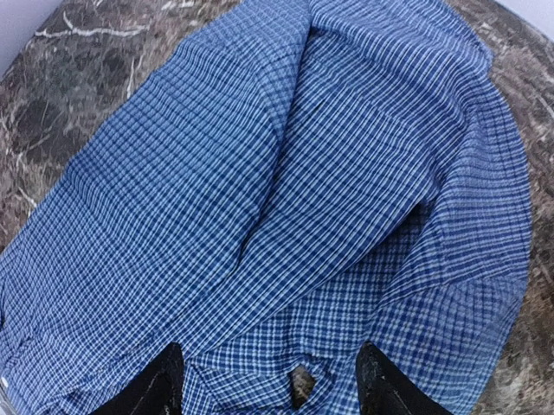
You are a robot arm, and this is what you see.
Tell me the distance from the viewpoint to the spot at pixel (228, 402). Reply in plain English. The depth of the spot at pixel (228, 402) is 0.186 metres.
how far away is the spot at pixel (53, 90) from the camera in this shot
Reply in plain English. Looking through the camera, the spot at pixel (53, 90) is about 0.290 metres away.
Along the optical axis, what's the offset from the spot at pixel (288, 352) to the spot at pixel (362, 50)? Reply in plain English. From the viewpoint, the spot at pixel (362, 50) is farther than the spot at pixel (288, 352) by approximately 0.031 metres.
Give the range difference of the spot at pixel (216, 121) relative to the spot at pixel (476, 296). Reply in plain English. The front-to-back separation from the spot at pixel (476, 296) back to the spot at pixel (216, 121) is 0.071 metres.
How far from the camera would you say the spot at pixel (348, 133) is? Reply in plain English. From the lens, the spot at pixel (348, 133) is about 0.219 metres away.
